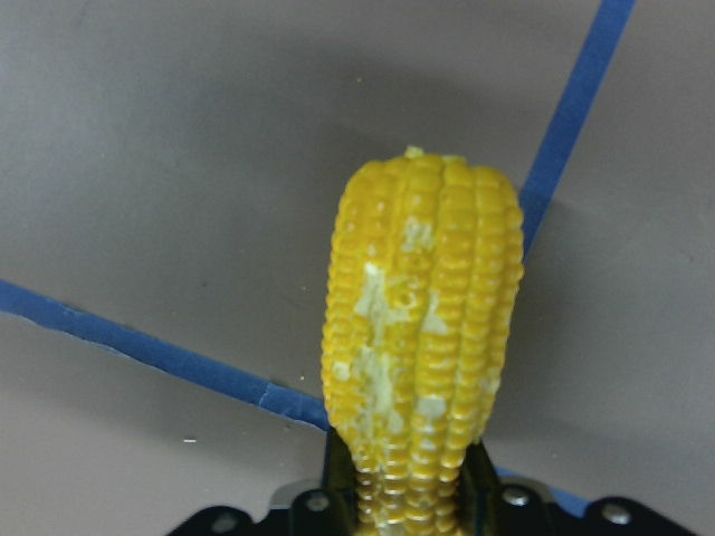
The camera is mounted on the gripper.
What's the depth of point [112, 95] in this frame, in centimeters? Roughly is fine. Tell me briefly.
The distance from the camera to point [112, 95] is 16 centimeters.
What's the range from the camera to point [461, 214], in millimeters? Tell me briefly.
The z-distance from the camera to point [461, 214] is 120 millimeters.
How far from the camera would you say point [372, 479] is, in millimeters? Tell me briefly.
Point [372, 479] appears at a camera distance of 130 millimeters.
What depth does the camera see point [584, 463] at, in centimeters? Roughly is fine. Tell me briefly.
The estimated depth of point [584, 463] from the camera is 18 centimeters.
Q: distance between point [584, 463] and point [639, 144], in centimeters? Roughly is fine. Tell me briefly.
The estimated distance from point [639, 144] to point [584, 463] is 11 centimeters.
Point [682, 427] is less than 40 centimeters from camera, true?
yep
